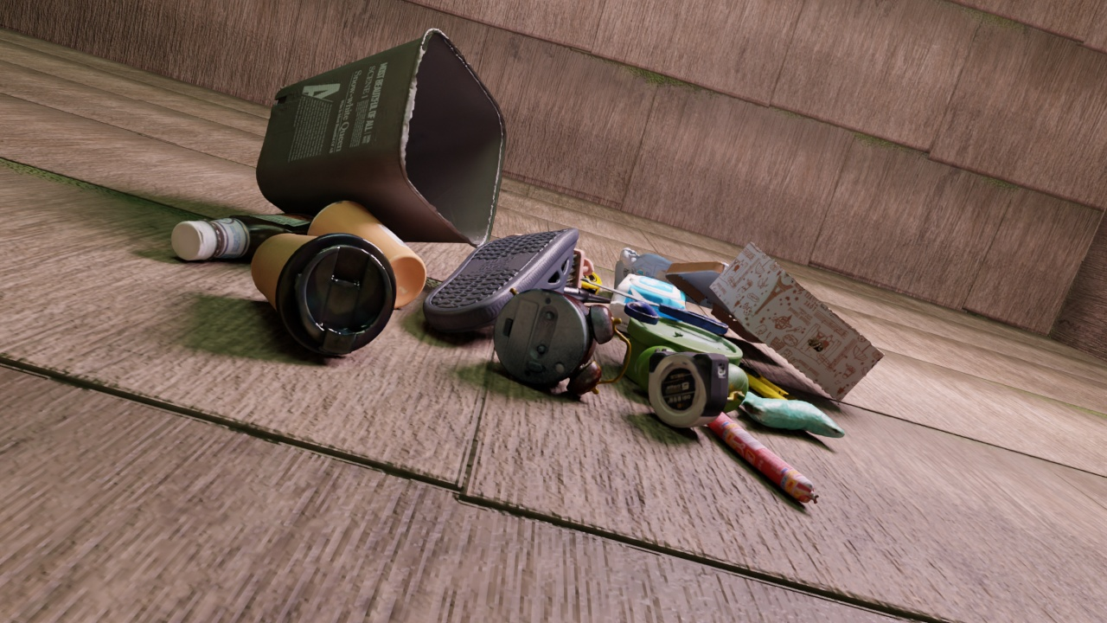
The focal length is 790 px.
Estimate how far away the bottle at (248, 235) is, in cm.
80.6
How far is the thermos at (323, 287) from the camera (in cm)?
63.2
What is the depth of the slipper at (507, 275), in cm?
83.6
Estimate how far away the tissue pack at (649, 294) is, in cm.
100.0
